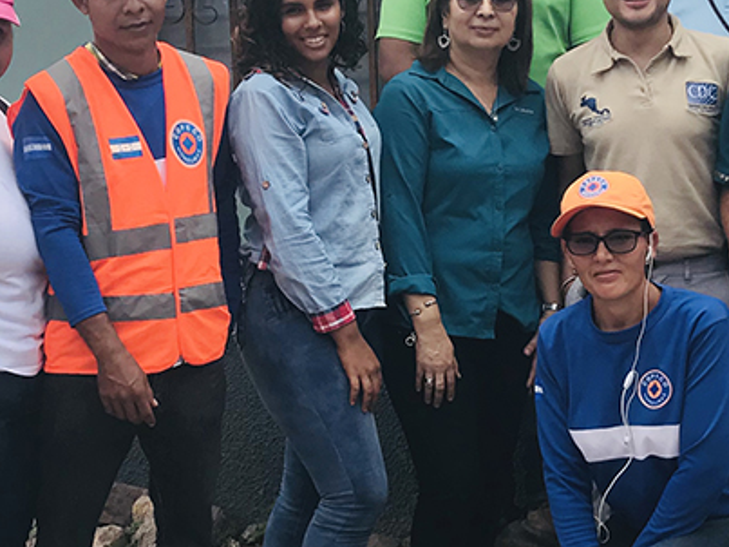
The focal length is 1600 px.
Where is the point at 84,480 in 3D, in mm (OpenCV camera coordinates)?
(-656, 487, 3771)

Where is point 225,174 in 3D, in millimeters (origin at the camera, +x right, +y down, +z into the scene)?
(-339, -239, 3975)

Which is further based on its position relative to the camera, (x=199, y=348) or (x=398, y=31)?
(x=398, y=31)

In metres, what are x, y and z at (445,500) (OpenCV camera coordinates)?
(0.21, 0.59, 4.12)

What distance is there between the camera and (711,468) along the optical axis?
3.54 metres

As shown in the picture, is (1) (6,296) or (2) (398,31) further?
(2) (398,31)

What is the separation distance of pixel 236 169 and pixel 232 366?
6.37 ft

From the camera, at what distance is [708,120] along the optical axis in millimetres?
4087

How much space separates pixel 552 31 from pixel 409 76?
2.85 feet

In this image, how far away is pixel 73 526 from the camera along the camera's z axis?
3791 millimetres

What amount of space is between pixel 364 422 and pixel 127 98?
973mm

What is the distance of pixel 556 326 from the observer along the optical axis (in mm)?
3733

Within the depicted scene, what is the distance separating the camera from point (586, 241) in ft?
11.7

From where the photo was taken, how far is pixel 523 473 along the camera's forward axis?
16.8 feet

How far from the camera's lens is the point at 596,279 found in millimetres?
3583

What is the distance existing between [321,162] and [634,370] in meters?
0.92

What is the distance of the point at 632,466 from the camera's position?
12.0ft

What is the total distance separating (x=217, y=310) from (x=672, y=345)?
42.3 inches

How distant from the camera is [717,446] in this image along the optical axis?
3.54m

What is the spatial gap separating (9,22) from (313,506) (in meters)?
1.44
